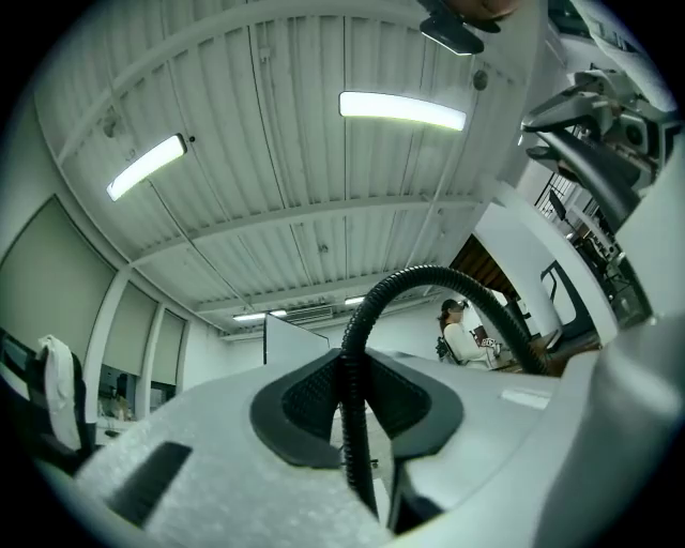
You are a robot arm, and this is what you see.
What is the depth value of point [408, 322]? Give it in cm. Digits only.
425
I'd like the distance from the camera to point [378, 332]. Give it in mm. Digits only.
4121
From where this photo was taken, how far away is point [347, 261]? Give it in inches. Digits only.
111
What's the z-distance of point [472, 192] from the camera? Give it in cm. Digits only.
207
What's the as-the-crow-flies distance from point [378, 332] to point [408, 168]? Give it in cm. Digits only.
376
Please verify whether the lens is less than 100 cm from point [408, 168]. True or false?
false
